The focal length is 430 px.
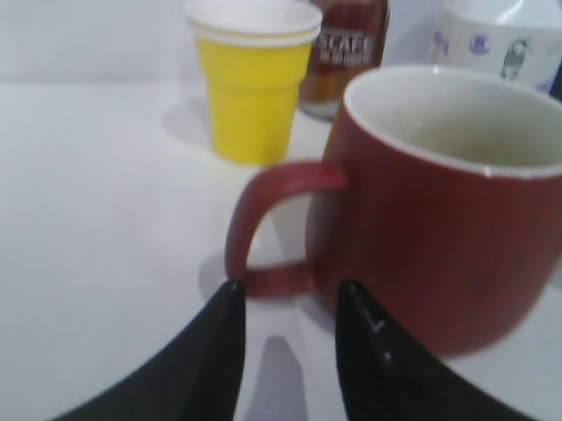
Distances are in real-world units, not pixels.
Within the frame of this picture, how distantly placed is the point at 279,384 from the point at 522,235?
0.089 meters

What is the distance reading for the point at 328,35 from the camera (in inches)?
10.90

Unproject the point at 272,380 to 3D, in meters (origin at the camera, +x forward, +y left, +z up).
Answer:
(0.148, 0.003, -0.063)

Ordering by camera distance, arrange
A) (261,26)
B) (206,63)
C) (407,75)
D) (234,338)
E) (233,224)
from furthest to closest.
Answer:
(261,26), (206,63), (407,75), (233,224), (234,338)

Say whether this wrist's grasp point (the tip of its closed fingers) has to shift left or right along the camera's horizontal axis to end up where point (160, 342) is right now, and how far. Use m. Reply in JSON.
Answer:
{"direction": "left", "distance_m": 0.046}

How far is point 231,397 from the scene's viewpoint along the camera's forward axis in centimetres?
9.7

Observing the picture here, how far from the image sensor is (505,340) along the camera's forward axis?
0.545 ft

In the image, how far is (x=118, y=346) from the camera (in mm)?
155

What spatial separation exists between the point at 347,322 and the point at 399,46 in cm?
34.2

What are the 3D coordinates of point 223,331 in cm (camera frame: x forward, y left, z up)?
(8.9, 1.2, -2.8)

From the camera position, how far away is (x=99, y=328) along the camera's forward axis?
0.525 feet

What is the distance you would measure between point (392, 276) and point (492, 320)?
0.038m

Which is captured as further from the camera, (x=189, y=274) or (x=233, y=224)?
(x=189, y=274)

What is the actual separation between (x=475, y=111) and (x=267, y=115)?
0.107 meters

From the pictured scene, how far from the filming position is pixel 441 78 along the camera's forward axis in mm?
171

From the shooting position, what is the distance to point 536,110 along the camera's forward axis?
0.499ft

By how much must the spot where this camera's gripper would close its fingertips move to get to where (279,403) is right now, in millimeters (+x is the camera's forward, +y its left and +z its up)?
(22, 3, -32)

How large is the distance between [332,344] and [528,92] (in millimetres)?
115

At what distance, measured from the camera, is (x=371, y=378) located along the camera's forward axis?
0.084m

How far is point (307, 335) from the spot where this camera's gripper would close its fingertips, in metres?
0.046

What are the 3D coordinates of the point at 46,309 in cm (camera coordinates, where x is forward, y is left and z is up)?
(16.6, 8.9, -4.3)

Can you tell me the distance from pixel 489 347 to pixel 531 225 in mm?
65

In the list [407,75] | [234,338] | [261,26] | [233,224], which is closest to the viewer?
[234,338]

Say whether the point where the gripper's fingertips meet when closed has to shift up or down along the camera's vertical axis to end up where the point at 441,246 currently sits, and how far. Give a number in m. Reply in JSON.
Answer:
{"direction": "up", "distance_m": 0.021}

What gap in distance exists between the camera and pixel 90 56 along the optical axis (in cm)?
33.4

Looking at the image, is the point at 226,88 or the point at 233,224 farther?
the point at 226,88

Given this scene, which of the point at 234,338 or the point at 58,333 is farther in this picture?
the point at 58,333
